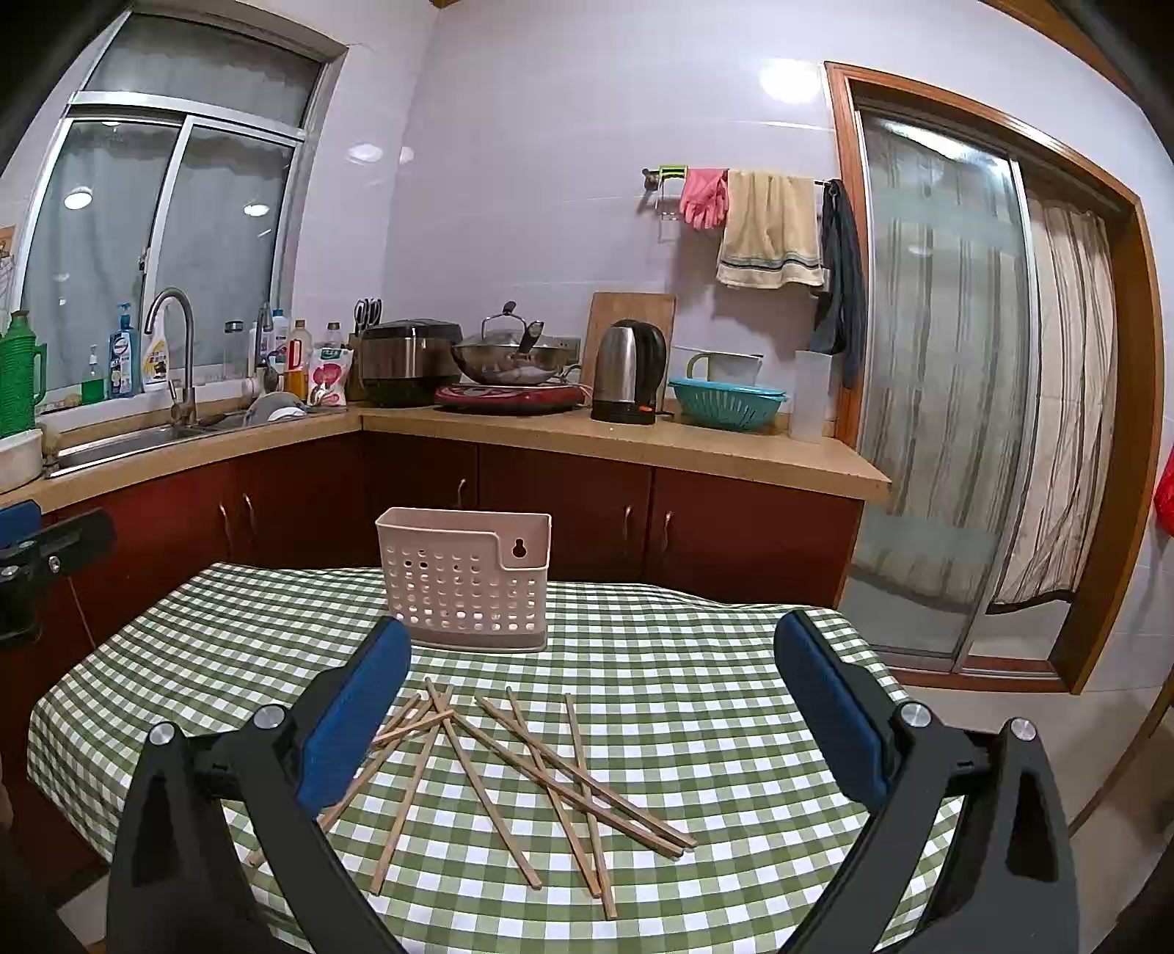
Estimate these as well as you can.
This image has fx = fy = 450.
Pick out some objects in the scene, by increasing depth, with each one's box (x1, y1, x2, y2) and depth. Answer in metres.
wooden chopstick: [453, 710, 683, 859]; 0.246 m
pink plastic basket: [376, 508, 550, 652]; 0.445 m
electric kettle: [591, 319, 667, 424]; 0.943 m
teal plastic colander: [668, 378, 787, 432]; 0.976 m
beige towel: [717, 170, 823, 288]; 0.987 m
red induction cooker: [434, 384, 586, 415]; 1.013 m
black rice cooker: [355, 318, 463, 407]; 1.070 m
wooden cutting board: [580, 292, 676, 407]; 1.203 m

